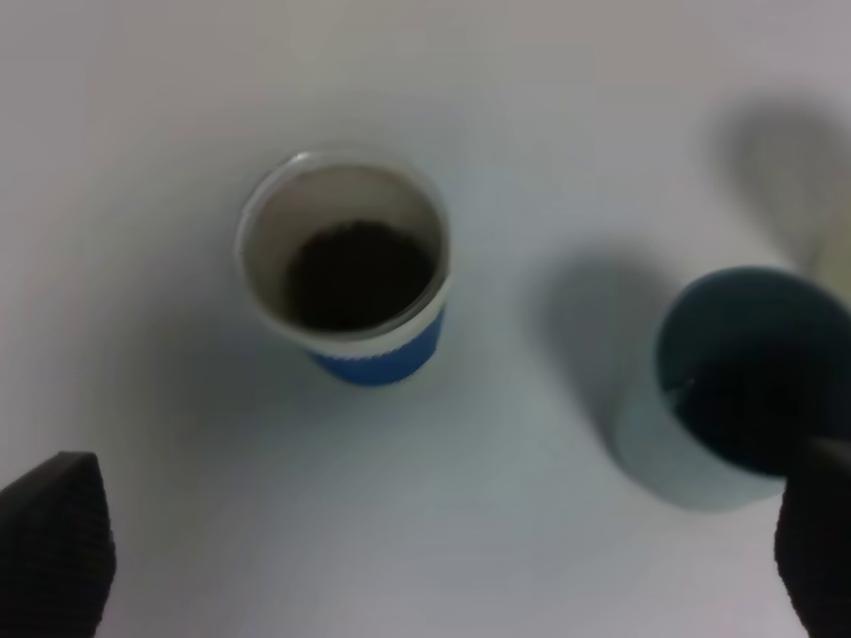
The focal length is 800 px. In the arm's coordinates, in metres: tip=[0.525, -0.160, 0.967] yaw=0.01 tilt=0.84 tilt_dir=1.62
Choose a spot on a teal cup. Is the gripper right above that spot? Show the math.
Teal cup: pixel (726, 400)
Where the gripper would land: below the picture
Gap right in the picture ≈ 0.112 m
Gap up in the picture ≈ 0.091 m
Picture right, in the arm's axes = (cos(yaw), sin(yaw)) = (cos(0.01), sin(0.01)) = (1.000, 0.010)
Picture up, in the arm's axes = (-sin(yaw), cos(yaw)) = (-0.010, 1.000)
Move = gap right × picture right + gap up × picture up = 0.112 × (1.000, 0.010) + 0.091 × (-0.010, 1.000) = (0.111, 0.092) m
New position = tip + move = (0.525, -0.160) + (0.111, 0.092) = (0.636, -0.068) m
Length of the move = √(0.111² + 0.092²) = 0.144 m
Lined up (within 0.02 m)? 0.144 ≥ 0.02, so no
